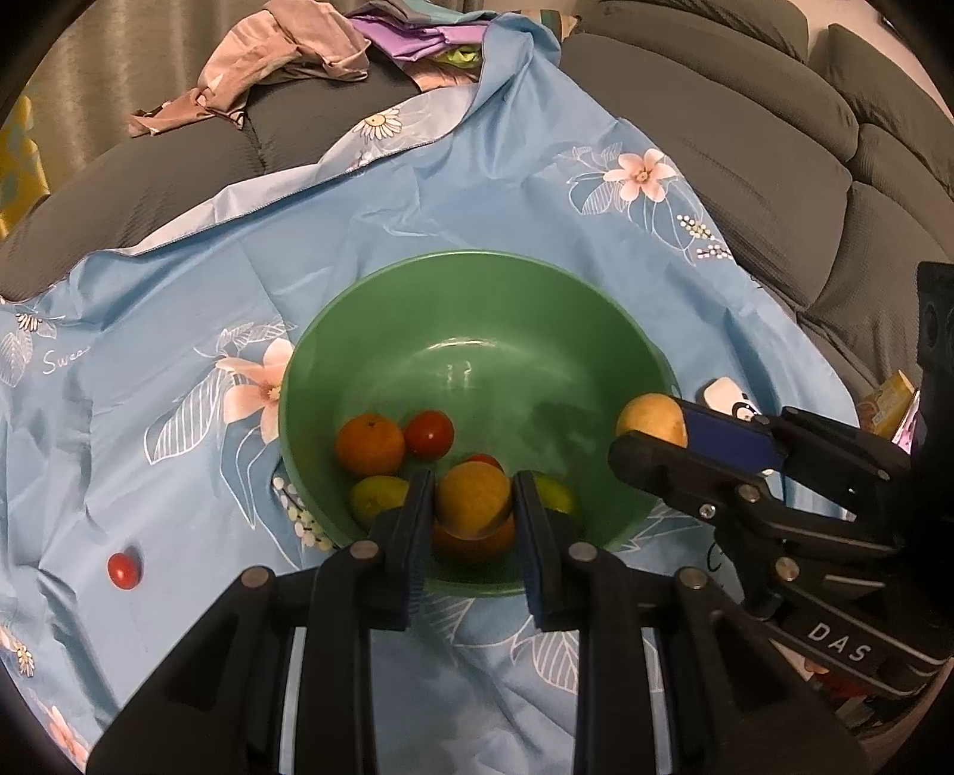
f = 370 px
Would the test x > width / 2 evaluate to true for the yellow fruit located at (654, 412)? yes
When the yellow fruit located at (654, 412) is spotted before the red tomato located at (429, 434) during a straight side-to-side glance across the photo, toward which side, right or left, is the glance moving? left
